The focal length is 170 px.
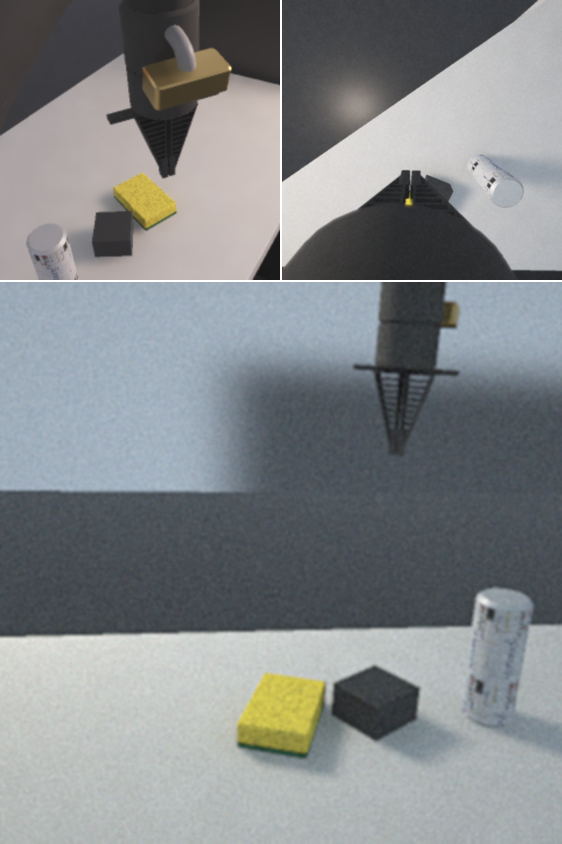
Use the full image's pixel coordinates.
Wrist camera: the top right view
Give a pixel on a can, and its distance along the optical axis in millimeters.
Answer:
(496, 182), 272 millimeters

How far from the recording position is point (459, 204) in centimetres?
42.2

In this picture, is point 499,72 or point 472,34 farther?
point 472,34

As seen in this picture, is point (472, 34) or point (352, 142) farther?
point (472, 34)

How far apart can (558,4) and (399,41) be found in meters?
0.90

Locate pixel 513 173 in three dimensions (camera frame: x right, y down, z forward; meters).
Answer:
(0.210, 0.077, 0.410)

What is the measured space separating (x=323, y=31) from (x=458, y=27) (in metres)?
0.83

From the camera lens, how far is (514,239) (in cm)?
44.3

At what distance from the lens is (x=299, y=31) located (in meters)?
1.05

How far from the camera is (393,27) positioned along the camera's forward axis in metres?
1.06

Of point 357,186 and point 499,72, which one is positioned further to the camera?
point 357,186

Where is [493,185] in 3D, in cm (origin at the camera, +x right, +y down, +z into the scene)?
(11.0, 7.0, 27.2)

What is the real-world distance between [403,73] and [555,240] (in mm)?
1053

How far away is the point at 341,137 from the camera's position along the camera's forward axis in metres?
1.18

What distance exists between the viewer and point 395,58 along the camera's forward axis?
1092 millimetres

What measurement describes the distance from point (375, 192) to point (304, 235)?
0.23m

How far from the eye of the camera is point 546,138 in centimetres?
39.7

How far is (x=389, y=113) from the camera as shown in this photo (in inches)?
14.86
